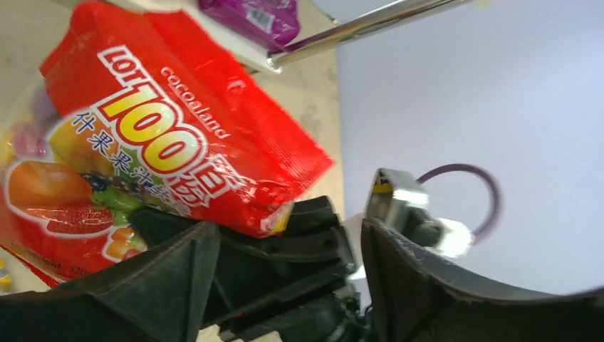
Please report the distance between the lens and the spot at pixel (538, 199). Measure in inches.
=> 23 inches
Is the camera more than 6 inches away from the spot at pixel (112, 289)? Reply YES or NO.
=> NO
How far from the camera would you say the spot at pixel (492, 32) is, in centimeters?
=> 64 centimeters
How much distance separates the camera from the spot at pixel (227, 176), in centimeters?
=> 14 centimeters
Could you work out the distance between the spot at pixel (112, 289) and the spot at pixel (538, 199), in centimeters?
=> 71 centimeters
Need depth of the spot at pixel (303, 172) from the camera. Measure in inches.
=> 6 inches
